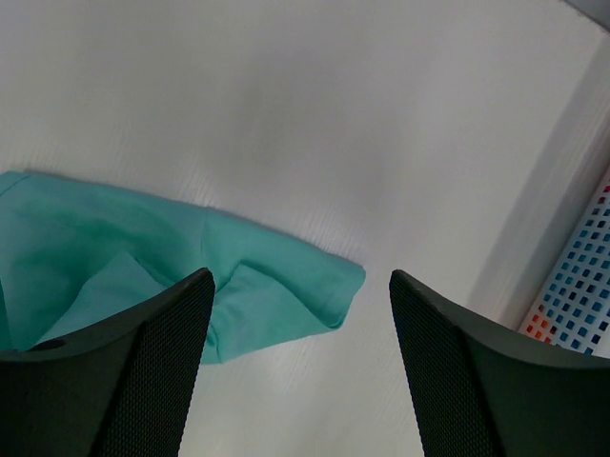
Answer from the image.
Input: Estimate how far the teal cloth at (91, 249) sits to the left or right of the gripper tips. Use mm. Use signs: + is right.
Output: -157
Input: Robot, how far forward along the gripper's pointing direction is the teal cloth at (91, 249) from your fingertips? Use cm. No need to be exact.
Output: 8
